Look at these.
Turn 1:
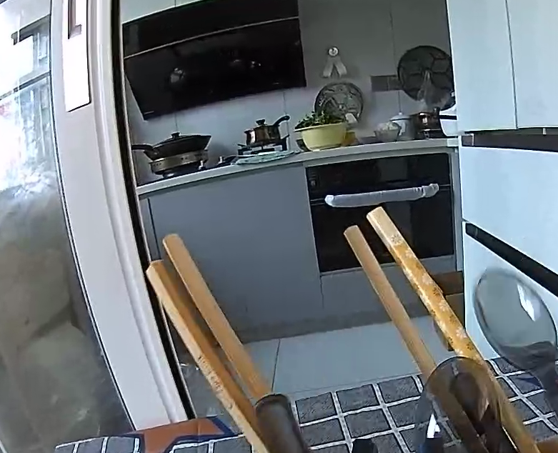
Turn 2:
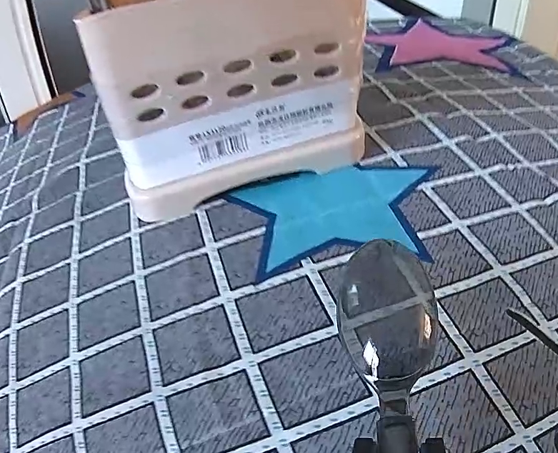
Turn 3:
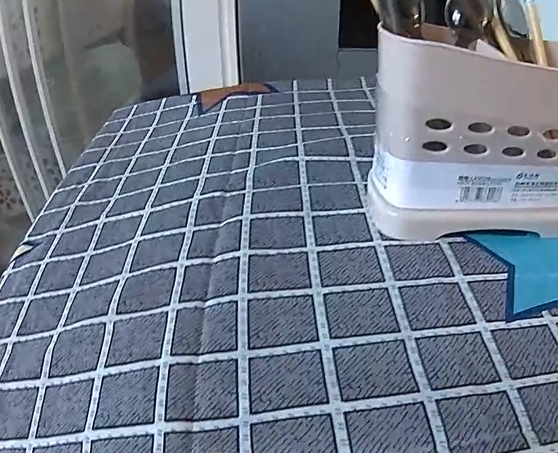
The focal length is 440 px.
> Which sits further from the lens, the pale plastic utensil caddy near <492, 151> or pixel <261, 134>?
pixel <261, 134>
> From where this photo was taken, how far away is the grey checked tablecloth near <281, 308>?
approximately 0.24 m
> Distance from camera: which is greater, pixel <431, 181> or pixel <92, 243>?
pixel <92, 243>
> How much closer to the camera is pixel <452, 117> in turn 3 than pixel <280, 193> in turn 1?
1.58 m
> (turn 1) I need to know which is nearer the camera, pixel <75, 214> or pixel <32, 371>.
pixel <75, 214>
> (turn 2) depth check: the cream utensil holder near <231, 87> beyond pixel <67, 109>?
no
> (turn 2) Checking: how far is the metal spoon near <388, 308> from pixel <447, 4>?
approximately 0.70 m
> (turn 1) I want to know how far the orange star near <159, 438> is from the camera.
approximately 0.40 m
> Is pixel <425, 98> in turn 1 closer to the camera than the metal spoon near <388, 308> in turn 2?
no
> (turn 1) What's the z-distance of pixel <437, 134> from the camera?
approximately 1.94 m
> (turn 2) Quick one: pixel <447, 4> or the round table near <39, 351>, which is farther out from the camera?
pixel <447, 4>
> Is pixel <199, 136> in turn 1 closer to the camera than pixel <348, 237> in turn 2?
no
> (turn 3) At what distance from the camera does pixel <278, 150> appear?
approximately 0.40 m
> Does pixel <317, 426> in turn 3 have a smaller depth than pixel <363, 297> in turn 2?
no
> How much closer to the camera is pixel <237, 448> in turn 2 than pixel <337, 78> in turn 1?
2.05 m
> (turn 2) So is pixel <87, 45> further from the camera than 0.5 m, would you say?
no
